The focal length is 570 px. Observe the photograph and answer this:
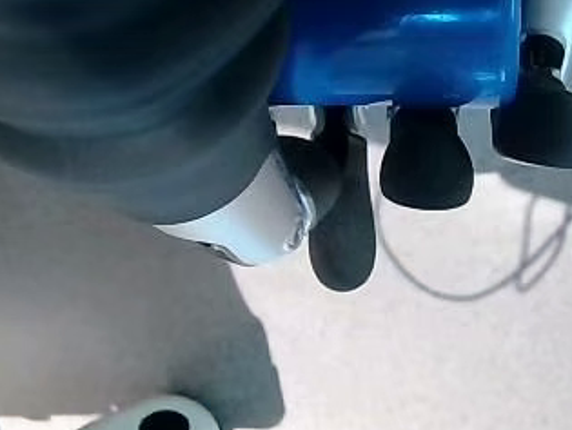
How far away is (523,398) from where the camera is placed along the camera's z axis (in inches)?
17.97

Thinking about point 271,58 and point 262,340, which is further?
point 262,340

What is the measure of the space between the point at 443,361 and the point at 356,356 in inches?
2.90

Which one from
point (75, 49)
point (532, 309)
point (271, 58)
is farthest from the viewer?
point (532, 309)

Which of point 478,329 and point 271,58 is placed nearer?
point 271,58

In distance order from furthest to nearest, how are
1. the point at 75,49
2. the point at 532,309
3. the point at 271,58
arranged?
the point at 532,309, the point at 271,58, the point at 75,49

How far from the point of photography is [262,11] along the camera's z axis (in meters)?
0.071

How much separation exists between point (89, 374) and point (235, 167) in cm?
52.6

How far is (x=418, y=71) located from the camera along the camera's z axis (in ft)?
0.329

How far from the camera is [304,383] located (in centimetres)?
50.6

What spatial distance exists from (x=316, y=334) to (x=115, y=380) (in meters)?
0.204

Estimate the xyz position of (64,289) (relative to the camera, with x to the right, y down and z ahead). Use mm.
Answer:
(-196, 67, 542)

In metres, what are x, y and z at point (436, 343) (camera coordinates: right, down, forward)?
(0.125, 0.107, 0.461)

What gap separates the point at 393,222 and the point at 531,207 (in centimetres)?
10.6

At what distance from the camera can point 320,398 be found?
0.505 metres

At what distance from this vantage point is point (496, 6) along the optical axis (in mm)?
94

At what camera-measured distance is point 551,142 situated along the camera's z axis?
0.125 meters

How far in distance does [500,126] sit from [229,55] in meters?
0.080

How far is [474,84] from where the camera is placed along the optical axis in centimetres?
10.6

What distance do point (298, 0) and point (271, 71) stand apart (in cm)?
2.3

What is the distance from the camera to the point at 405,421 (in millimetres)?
489

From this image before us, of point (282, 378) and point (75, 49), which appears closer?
point (75, 49)

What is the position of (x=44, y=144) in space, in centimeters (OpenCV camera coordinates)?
(-2.8, -0.8, 7.3)
